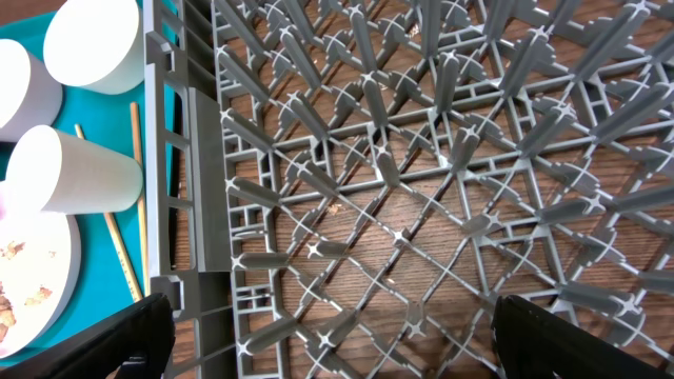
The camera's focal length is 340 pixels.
How far would the fingers have to move in a straight line to touch the white plate @ [47, 231] in centimetres?
=> approximately 41.0cm
I need to center on the grey dish rack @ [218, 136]. Shift left or right?
=> left
What is the remaining forward travel for the fingers to reach the grey dish rack in centimetres?
=> approximately 24.1cm
